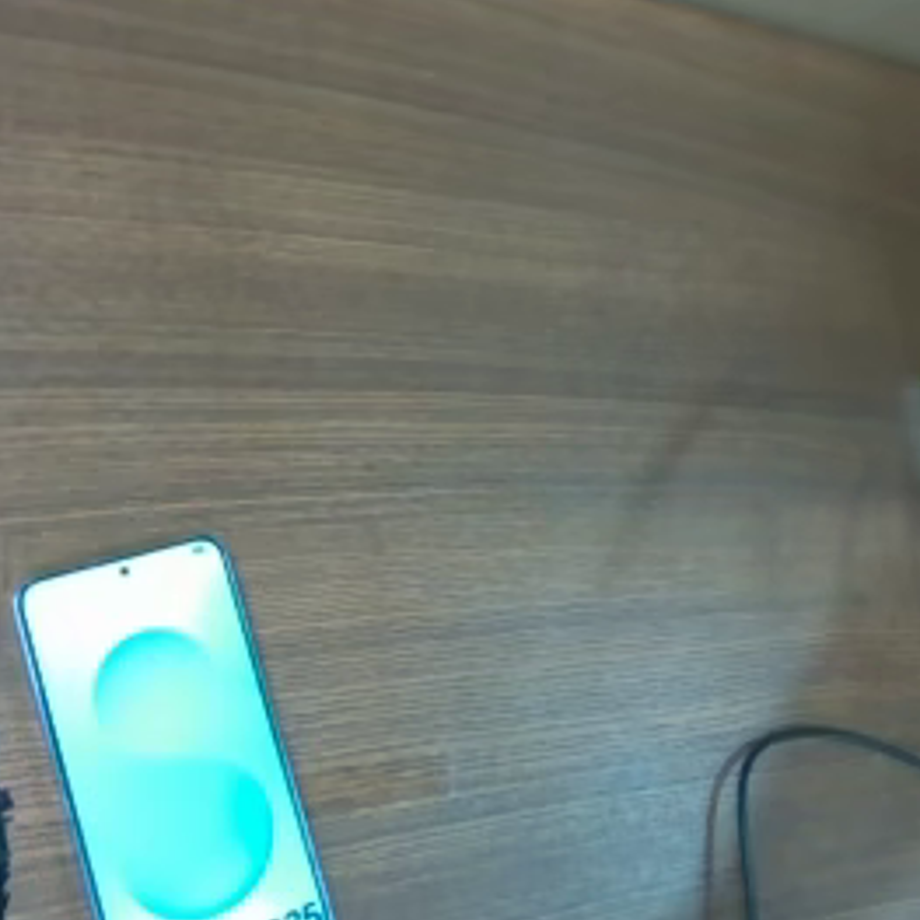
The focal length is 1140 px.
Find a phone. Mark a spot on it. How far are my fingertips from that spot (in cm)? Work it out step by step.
Where the fingertips would meet: pixel (536, 806), depth ≈ 9.5 cm
Phone: pixel (201, 862), depth ≈ 36.3 cm
Forward = object depth − fingertip depth = 36.3 − 9.5 = 26.8 cm
Right of the fingertips ≈ -11.1 cm
Down from the fingertips ≈ 11.3 cm
Straight-line distance = √(forward² + right² + down²) = √(26.8² + (-11.1)² + 11.3²) = 31.1 cm
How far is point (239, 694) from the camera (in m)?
0.385
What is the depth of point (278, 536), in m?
0.418
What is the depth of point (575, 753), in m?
0.458
